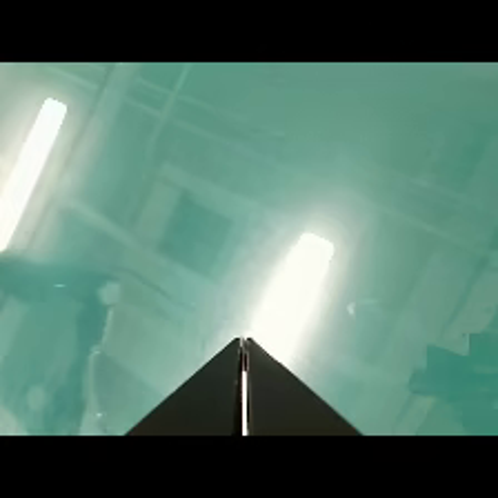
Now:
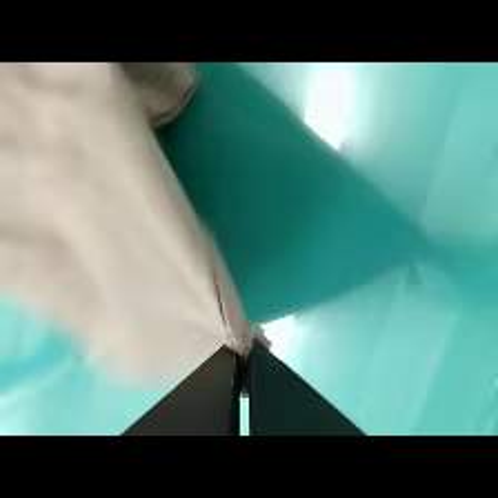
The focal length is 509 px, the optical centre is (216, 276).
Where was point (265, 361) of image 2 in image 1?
on the gripper
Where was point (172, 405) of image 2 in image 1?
on the gripper
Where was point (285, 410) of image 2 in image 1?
on the gripper
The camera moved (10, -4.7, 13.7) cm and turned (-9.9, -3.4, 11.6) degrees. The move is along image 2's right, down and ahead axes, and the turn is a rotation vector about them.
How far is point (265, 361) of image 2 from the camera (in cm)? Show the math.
Same point in image 1: it moves with the camera, so can't triangulate
Depth by eye ≈ 14.4 cm
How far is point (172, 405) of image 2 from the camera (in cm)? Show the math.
Same point in image 1: it moves with the camera, so can't triangulate
Depth by eye ≈ 11.6 cm
